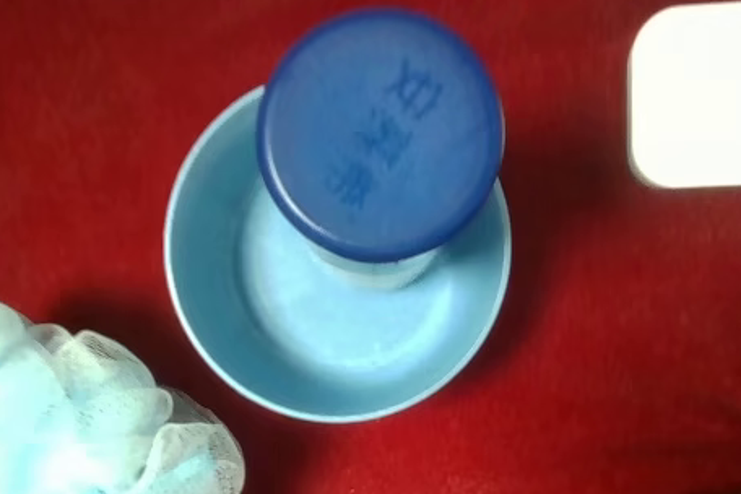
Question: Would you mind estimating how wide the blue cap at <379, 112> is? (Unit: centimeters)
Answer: 4.8

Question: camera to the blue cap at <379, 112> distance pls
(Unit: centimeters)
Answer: 19.4

